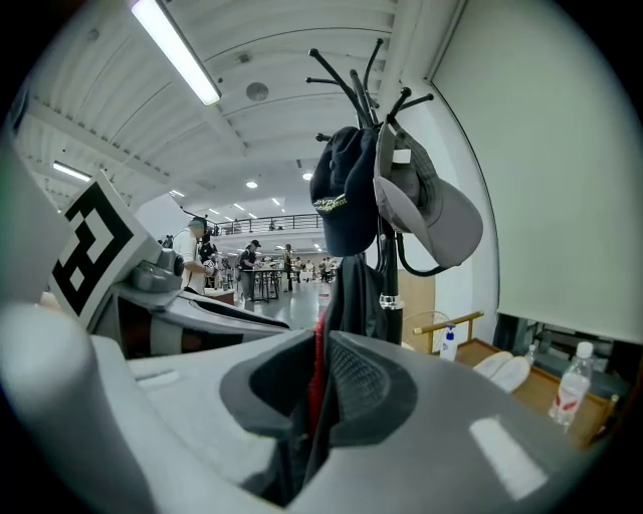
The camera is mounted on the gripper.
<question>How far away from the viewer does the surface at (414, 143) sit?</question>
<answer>The depth is 228 millimeters.</answer>
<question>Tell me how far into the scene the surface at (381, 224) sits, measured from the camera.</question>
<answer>That's 266 millimeters.</answer>
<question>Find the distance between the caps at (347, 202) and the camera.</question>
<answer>It's 247 millimeters away.</answer>
